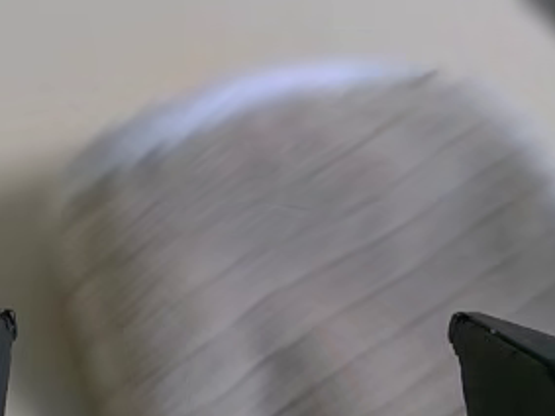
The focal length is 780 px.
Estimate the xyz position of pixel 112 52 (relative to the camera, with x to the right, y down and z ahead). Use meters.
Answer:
(-0.053, -0.049, 0.250)

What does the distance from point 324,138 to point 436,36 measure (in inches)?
6.51

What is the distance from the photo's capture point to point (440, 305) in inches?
7.99

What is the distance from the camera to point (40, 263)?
0.194 metres

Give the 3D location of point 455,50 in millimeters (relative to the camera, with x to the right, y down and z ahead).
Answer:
(77, -68, 363)

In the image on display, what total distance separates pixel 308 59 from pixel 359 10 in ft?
0.164

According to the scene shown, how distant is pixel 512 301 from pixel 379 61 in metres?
0.141

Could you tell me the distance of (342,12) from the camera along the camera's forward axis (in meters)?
0.331

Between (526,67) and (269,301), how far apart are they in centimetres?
24.9

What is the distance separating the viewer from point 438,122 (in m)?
0.231

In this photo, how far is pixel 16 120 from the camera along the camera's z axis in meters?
0.215

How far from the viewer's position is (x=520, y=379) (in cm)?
10.5

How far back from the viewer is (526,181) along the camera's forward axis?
23.2 cm

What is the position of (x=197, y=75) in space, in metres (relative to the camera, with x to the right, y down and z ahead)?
(-0.027, -0.044, 0.265)

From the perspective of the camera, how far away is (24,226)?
0.648ft

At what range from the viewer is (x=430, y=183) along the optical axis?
0.721 ft

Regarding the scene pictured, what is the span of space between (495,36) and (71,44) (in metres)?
0.221
